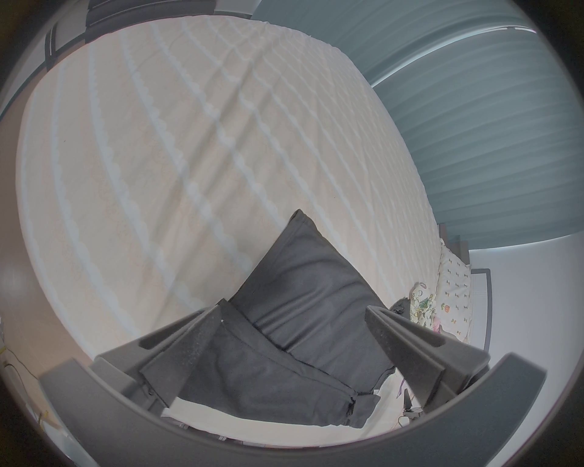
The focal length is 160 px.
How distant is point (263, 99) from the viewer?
9.26 inches

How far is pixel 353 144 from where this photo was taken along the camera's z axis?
1.239 ft

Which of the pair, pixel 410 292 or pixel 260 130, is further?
pixel 410 292

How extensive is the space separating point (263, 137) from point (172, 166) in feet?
0.467

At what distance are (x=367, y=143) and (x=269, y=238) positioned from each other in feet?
1.493

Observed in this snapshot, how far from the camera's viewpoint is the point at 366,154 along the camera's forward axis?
412 millimetres

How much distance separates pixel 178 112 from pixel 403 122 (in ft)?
4.890

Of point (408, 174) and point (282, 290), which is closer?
point (282, 290)

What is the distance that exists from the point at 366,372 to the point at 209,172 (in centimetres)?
53.8

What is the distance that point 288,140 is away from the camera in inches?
10.04

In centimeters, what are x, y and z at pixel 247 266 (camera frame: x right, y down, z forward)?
(-5.5, 4.1, 19.3)

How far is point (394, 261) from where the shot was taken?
425mm

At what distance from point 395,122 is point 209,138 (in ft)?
4.794

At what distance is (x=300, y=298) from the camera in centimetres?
21.8

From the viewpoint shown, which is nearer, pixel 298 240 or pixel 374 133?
pixel 298 240

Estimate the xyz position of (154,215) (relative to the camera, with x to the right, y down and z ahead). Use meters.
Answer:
(-0.150, -0.020, 0.139)

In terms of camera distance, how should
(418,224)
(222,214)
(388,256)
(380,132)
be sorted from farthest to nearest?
(418,224)
(380,132)
(388,256)
(222,214)

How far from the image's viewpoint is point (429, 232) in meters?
0.771

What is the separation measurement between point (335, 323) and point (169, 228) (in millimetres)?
286

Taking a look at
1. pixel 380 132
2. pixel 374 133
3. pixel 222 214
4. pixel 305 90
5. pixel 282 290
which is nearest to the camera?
pixel 222 214

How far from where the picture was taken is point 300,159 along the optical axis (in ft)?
0.866

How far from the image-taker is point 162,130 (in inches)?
5.74

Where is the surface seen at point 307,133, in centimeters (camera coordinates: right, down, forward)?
(3.1, -20.2, 28.3)
